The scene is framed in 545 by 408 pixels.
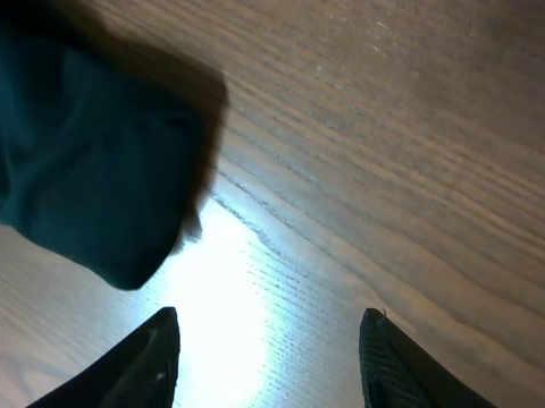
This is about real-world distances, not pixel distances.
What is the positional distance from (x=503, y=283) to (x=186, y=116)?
0.706ft

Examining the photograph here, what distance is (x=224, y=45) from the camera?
22.6 cm

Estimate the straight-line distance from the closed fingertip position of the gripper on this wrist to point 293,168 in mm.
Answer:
150

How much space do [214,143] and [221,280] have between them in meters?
0.096

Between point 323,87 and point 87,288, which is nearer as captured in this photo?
point 323,87

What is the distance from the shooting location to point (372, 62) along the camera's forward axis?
0.210 metres

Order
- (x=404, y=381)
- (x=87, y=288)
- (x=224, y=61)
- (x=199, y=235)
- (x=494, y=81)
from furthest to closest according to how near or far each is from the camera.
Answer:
(x=87, y=288) → (x=199, y=235) → (x=224, y=61) → (x=494, y=81) → (x=404, y=381)

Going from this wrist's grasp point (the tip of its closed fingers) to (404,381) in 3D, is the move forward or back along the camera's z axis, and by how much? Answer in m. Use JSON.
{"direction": "back", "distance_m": 0.021}

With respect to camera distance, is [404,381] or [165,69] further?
[165,69]

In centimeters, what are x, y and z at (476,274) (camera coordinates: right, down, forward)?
(12.3, 4.3, 22.2)

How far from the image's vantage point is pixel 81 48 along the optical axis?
9.73 inches

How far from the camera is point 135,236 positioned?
0.723 ft

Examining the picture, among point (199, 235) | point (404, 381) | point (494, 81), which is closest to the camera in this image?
point (404, 381)

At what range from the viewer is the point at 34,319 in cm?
30.9

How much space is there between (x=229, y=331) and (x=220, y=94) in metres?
0.166

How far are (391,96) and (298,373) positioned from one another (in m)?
0.197

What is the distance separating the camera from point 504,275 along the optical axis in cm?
21.8

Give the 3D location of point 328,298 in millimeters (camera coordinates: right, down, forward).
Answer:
(37, 63, 246)

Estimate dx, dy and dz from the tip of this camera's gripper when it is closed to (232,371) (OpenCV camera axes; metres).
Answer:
(-0.029, 0.091, 0.180)

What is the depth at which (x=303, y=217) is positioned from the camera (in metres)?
0.238

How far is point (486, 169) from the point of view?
208mm

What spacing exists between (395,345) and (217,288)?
0.196m

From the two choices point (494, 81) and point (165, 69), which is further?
point (165, 69)

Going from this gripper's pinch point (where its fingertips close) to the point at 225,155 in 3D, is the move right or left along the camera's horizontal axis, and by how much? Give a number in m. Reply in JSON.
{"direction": "left", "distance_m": 0.030}

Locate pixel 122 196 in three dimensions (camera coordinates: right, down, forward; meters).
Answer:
(-0.088, -0.004, 0.215)

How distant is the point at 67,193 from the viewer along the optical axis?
213 mm

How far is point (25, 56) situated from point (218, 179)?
13.0 cm
